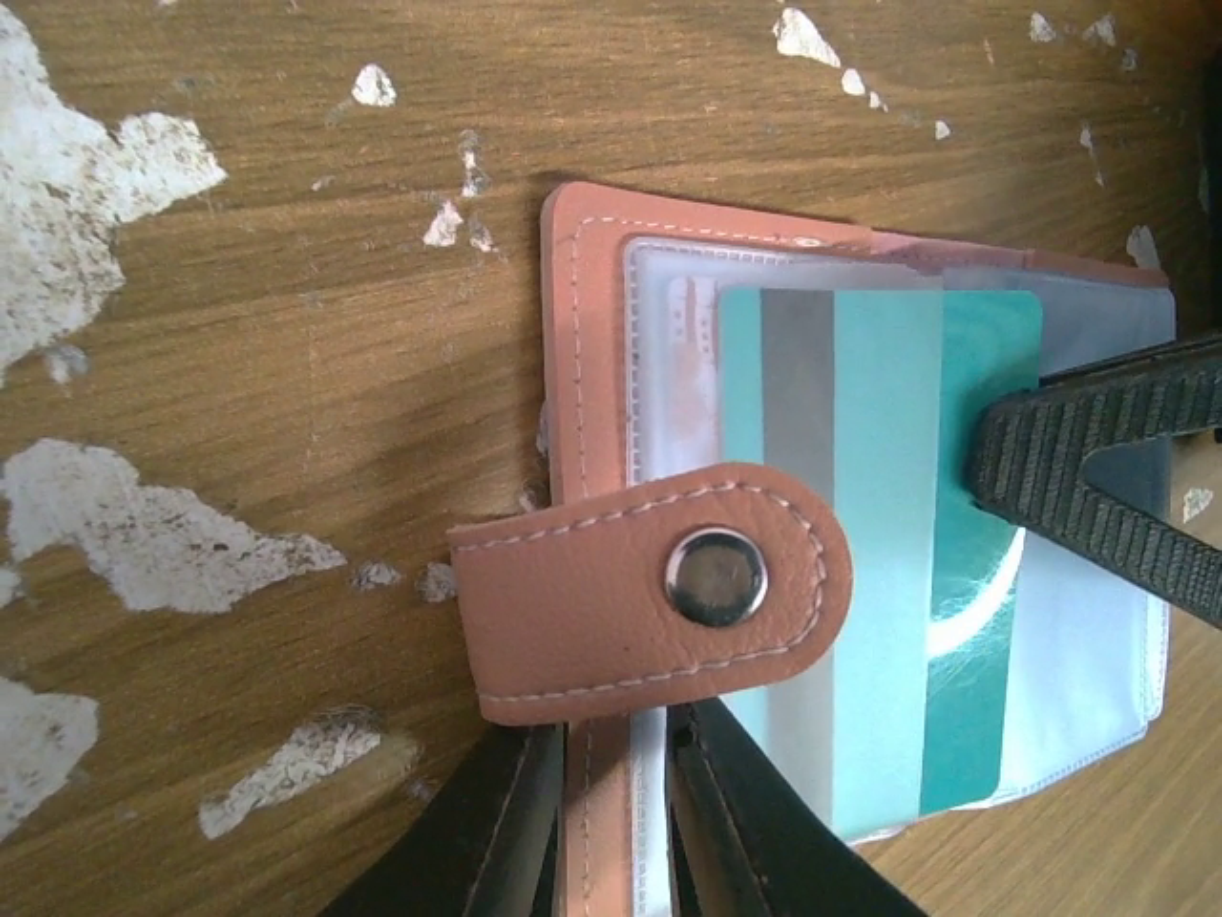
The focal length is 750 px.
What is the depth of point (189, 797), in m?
0.077
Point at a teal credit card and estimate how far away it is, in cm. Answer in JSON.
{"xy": [854, 390], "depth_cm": 11.1}
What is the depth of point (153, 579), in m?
0.073
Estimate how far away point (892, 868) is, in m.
0.140
